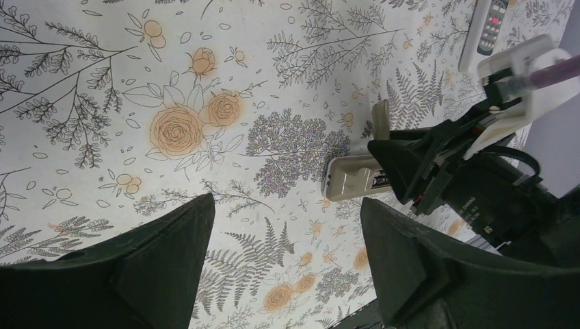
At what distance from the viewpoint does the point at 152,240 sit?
8.9cm

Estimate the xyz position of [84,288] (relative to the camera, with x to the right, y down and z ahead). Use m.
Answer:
(-0.040, 0.024, 0.057)

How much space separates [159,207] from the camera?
23.7cm

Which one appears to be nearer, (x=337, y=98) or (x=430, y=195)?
(x=430, y=195)

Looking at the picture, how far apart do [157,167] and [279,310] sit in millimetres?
243

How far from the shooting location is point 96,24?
17.6 centimetres

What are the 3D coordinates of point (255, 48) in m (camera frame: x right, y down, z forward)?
(-0.029, -0.096, 0.236)

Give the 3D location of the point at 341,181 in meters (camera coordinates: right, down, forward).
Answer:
(0.055, 0.015, 0.326)

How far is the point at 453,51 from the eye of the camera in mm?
384

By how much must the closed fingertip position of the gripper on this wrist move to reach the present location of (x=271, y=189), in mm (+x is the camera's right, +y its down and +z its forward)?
(-17, 3, 145)

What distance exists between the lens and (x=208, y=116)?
0.767 feet

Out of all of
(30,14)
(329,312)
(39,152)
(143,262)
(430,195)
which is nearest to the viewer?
(143,262)

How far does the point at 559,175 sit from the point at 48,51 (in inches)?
33.47

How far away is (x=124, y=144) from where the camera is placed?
0.207m

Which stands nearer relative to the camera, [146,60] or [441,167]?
[146,60]

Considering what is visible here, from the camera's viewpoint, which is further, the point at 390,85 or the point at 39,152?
the point at 390,85

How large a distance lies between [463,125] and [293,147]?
0.147 meters

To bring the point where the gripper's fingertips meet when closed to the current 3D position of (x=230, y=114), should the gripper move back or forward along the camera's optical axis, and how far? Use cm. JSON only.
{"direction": "forward", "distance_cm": 9.4}

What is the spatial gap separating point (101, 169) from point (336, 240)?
0.279 metres

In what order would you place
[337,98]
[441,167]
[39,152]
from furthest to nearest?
[337,98] → [441,167] → [39,152]

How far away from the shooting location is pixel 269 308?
353 millimetres

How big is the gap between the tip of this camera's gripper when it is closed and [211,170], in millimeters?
123

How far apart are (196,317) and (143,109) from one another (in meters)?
0.213

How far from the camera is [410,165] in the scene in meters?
0.270

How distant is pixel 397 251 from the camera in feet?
0.330

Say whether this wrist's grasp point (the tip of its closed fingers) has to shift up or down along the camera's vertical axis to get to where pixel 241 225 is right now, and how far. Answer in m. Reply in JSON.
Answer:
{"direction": "down", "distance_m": 0.038}
